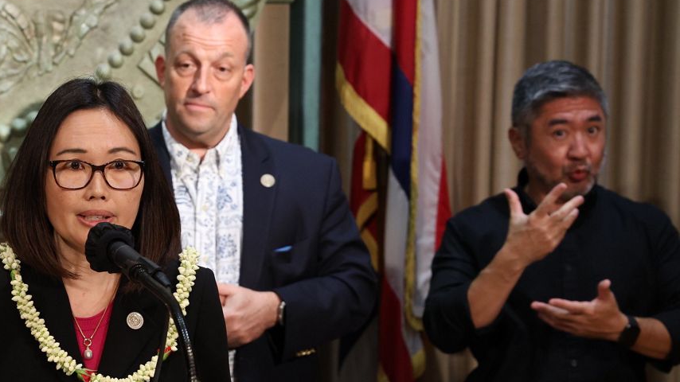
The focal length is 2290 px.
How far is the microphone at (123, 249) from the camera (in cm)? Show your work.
Edge pixels: (86, 259), (168, 279)
Actual span parallel to the image plane ≈ 13.3 cm
Apparent span = sqrt((168 - 86)^2 + (279 - 259)^2) = 84 px
Distance from the camera = focal length * actual span / apparent span = 2290 * 13.3 / 84 = 362.6 cm
